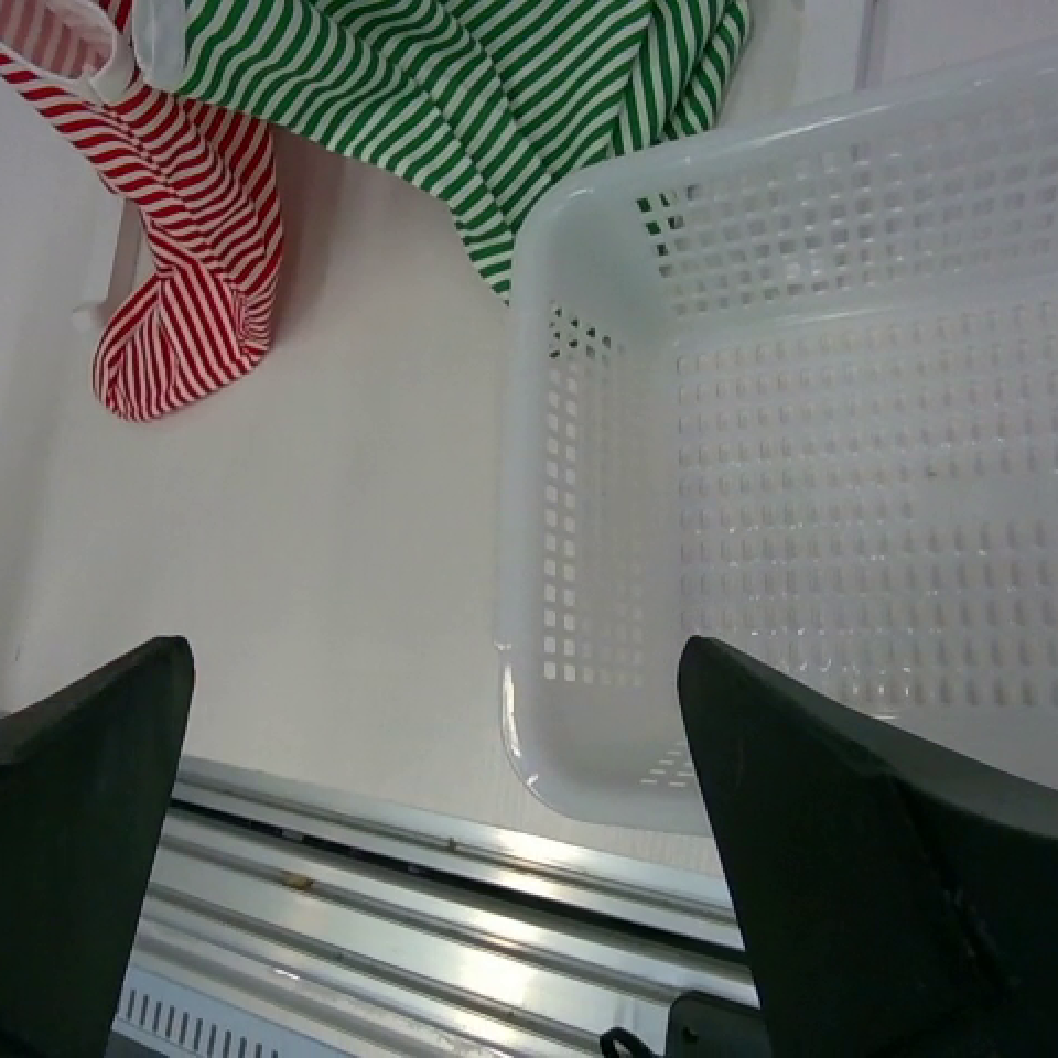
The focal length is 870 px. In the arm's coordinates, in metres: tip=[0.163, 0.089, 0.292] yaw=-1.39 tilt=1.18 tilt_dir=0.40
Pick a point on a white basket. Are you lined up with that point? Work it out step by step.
White basket: pixel (534, 441)
Where the gripper would land if lowered straight down: (737, 717)
Error right in the image ≈ -0.051 m
Error up in the image ≈ 0.108 m
Image right, in the arm's axes = (cos(yaw), sin(yaw)) = (cos(-1.39), sin(-1.39)) = (0.180, -0.984)
Image up, in the arm's axes = (-sin(yaw), cos(yaw)) = (0.984, 0.180)
Move = error right · image right + error up · image up = -0.051 · (0.180, -0.984) + 0.108 · (0.984, 0.180) = (0.097, 0.070) m
Goal = tip + move = (0.163, 0.089) + (0.097, 0.070) = (0.260, 0.159) m
Distance to move = √(0.097² + 0.070²) = 0.120 m
Lined up (within 0.02 m)? 0.120 ≥ 0.02, so no
